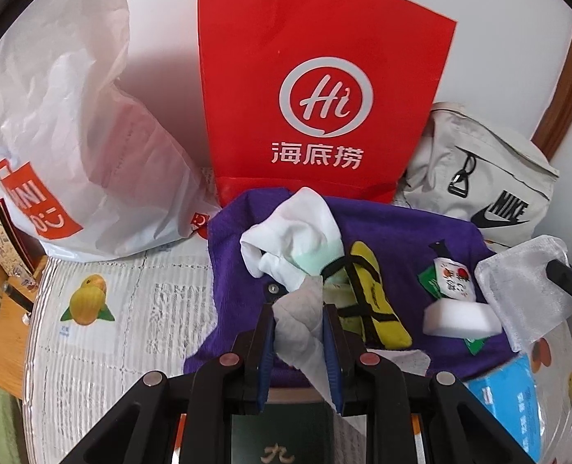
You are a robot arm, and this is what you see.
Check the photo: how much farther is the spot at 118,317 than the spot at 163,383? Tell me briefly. Roughly 0.155m farther from the camera.
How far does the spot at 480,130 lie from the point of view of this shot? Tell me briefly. About 0.247m.
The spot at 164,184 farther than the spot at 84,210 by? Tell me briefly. Roughly 0.067m farther from the camera.
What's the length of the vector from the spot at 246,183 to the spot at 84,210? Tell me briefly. 0.180m or so.
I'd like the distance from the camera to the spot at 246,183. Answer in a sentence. It's about 0.288m away.
